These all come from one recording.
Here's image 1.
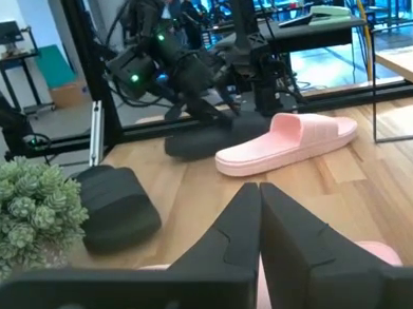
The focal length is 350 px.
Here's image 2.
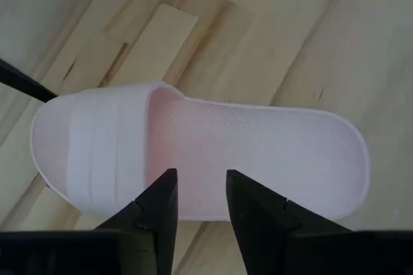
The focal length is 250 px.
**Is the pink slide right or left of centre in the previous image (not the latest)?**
right

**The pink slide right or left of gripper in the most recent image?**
left

